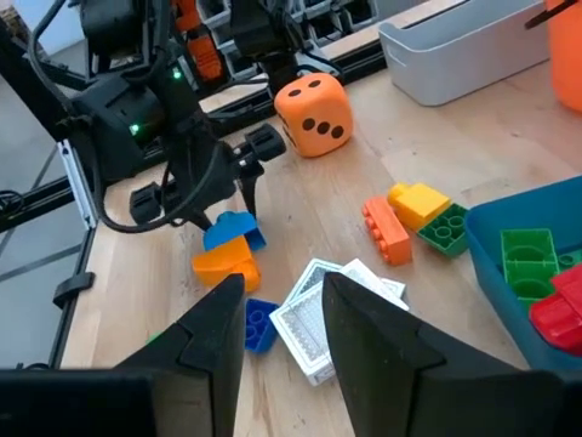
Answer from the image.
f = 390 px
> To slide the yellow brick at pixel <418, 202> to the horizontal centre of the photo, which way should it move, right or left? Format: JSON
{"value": "left"}
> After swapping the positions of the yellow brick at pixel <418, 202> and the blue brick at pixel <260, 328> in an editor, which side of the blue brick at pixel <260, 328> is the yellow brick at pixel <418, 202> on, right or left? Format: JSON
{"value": "left"}
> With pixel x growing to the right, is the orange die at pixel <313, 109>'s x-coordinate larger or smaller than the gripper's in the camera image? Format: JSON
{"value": "larger"}
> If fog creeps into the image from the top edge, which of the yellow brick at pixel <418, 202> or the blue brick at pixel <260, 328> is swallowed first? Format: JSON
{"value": "the yellow brick"}
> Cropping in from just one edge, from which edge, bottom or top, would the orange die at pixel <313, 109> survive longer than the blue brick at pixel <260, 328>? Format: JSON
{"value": "bottom"}
